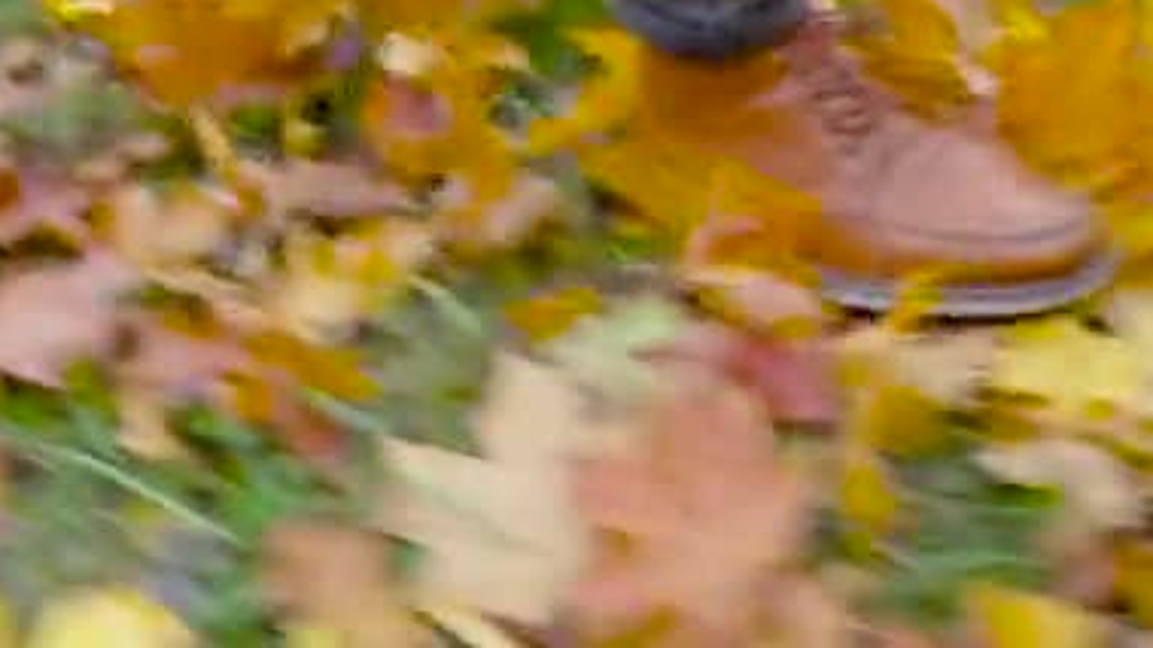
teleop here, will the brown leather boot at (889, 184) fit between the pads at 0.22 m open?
Yes
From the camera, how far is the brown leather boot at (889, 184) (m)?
Roughly 1.74 m
